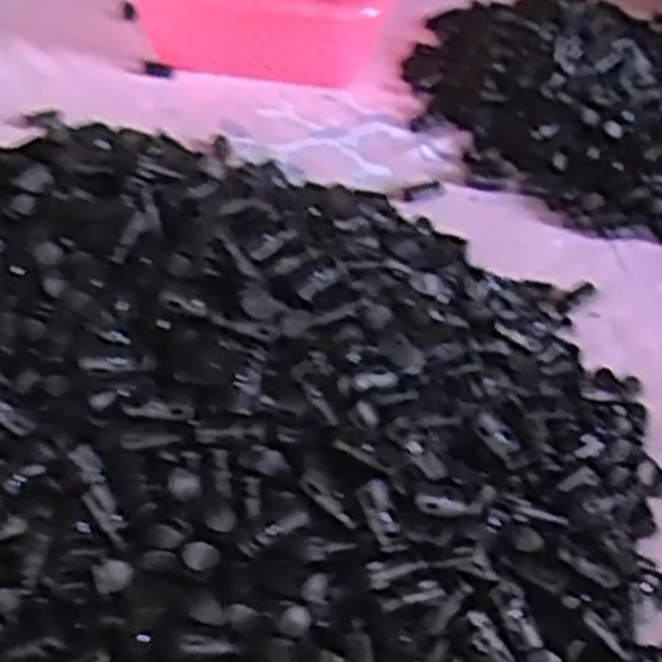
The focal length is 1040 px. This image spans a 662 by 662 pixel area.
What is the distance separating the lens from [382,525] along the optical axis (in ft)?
1.241

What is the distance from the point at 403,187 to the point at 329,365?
0.322 meters

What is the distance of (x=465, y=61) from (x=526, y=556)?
53.2 cm

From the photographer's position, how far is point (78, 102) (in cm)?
80.2

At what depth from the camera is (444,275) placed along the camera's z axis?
1.690ft

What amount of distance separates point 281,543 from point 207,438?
0.167ft

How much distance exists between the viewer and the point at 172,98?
32.45 inches

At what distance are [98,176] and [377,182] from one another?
29.4 centimetres

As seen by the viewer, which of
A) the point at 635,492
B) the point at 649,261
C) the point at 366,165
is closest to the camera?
the point at 635,492

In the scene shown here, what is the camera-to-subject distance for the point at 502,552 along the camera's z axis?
413 millimetres

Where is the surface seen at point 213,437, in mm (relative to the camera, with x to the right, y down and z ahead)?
(-45, 41, 393)

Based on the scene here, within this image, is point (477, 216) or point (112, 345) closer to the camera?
point (112, 345)

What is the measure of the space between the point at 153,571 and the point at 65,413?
8.4 centimetres

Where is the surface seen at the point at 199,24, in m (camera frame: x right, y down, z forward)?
(-0.107, -0.246, 0.866)

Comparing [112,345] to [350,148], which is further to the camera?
[350,148]

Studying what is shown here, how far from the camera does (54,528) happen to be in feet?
1.231

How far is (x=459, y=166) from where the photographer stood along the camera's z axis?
73.8cm

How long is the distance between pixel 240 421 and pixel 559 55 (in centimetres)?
52.5

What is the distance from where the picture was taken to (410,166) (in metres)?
0.743

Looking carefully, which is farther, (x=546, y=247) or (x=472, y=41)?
(x=472, y=41)

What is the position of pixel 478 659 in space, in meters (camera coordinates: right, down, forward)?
(0.055, 0.122, 0.376)

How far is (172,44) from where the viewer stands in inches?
34.40

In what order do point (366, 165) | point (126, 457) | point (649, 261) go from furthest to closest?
1. point (366, 165)
2. point (649, 261)
3. point (126, 457)
